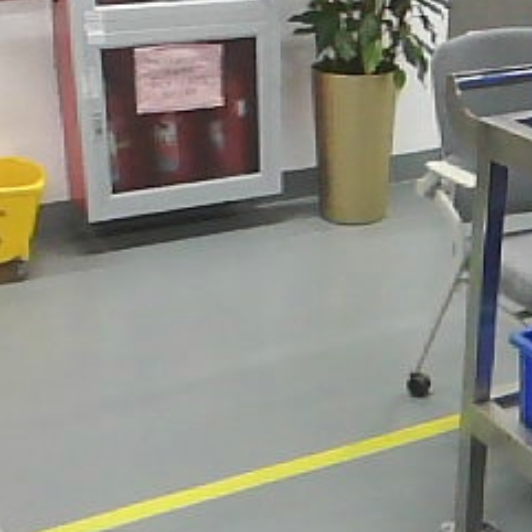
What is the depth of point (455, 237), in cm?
239.4
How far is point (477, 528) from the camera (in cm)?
206.1
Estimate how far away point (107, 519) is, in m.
2.246
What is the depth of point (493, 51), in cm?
249.2
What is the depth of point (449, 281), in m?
2.432
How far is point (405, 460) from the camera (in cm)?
249.6
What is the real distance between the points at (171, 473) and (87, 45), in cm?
155.9
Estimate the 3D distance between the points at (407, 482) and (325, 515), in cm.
25.8
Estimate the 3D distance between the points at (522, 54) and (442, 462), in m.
0.984
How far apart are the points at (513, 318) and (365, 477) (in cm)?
46.3
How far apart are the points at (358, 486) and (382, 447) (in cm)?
19.0
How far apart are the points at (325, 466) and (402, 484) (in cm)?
17.8
